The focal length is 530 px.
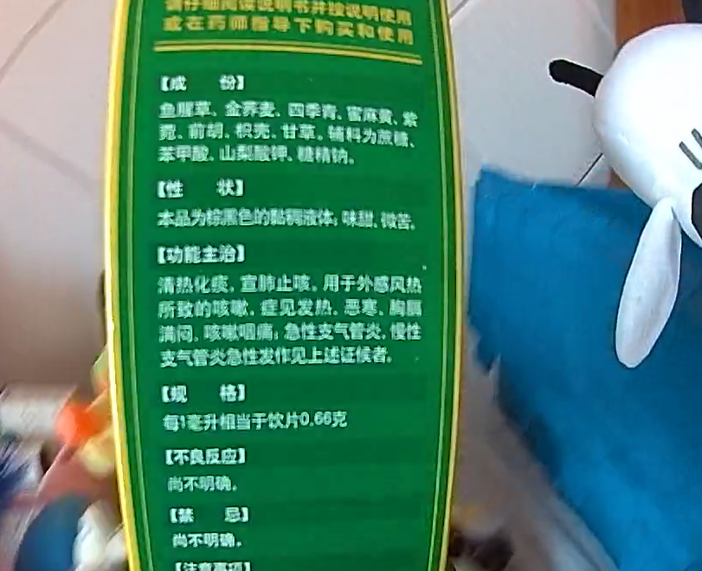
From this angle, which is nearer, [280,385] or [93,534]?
[280,385]

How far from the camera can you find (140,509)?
0.215ft

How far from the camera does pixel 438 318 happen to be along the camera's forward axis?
0.075 metres

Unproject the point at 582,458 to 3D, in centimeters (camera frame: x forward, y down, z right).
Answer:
(39.1, 13.1, 19.4)

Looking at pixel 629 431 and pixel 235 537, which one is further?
pixel 629 431

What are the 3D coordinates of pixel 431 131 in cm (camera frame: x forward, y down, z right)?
(7.6, -2.3, 1.2)

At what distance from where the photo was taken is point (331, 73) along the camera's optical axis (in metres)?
0.072

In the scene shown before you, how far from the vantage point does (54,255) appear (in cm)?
63.9

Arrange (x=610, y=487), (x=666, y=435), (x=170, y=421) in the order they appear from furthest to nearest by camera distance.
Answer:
(x=610, y=487) > (x=666, y=435) > (x=170, y=421)

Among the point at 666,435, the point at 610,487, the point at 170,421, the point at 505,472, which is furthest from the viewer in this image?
the point at 505,472

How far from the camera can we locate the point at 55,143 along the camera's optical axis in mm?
601

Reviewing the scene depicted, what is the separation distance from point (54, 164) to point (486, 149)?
66.9cm

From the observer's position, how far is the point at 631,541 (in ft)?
1.034

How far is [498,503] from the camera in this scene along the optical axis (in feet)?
1.650

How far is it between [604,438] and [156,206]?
1.272 ft

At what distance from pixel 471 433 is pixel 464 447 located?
31mm

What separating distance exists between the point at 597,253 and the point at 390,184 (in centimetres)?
36.4

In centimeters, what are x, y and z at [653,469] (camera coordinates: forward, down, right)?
(30.2, 11.0, 20.8)

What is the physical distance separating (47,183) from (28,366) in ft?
0.868

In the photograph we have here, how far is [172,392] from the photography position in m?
0.066

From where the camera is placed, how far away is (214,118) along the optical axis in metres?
0.068

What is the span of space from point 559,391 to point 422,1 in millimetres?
416

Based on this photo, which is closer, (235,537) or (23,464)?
(235,537)
